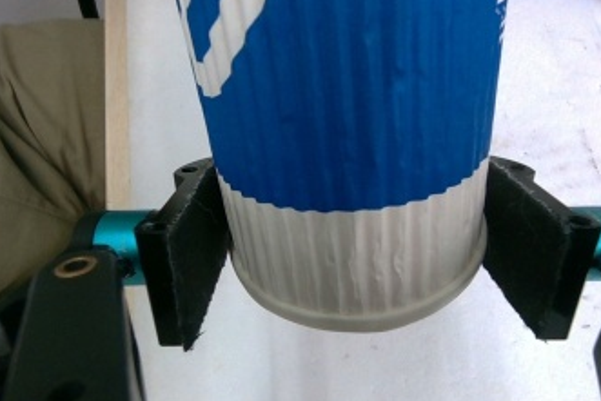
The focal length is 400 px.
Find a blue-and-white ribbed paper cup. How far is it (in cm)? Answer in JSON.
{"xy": [345, 73], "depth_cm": 6.3}
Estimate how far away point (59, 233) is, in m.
0.289
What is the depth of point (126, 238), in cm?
8.2
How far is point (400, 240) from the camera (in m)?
0.078
